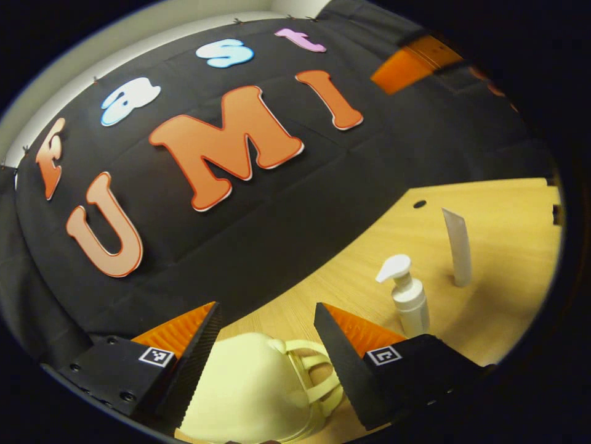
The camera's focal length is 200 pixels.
Tell me the distance from the camera to the surface at (133, 247). In mm, please. Roughly is fine. Answer in JSON.
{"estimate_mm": 453}

The surface at (244, 100) further away than the white pump bottle? Answer in JSON.
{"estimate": true}

